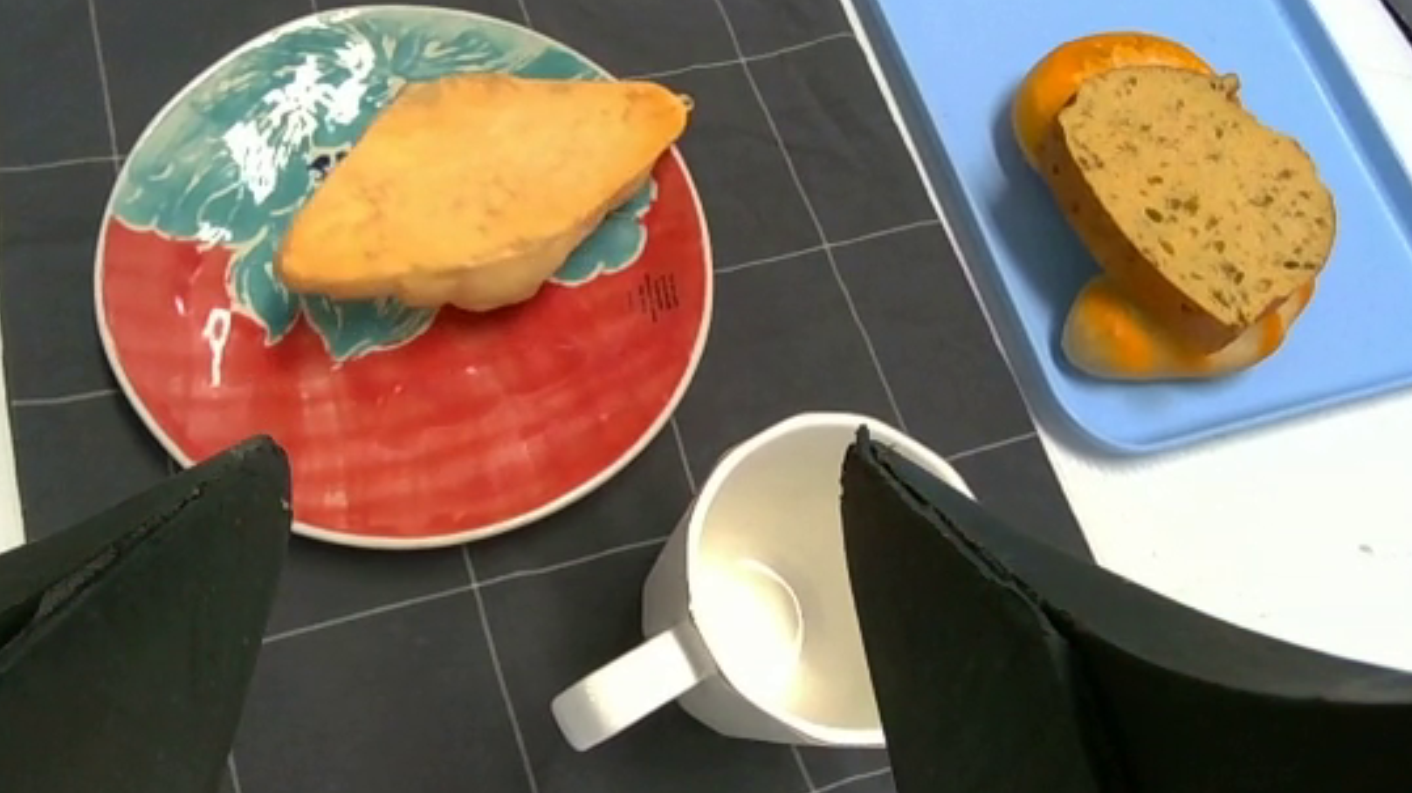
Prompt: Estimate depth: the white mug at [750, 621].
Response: 13.7 in

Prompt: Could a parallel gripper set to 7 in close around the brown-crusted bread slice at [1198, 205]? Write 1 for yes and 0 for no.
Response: 1

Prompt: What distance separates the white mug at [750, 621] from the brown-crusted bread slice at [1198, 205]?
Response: 9.1 in

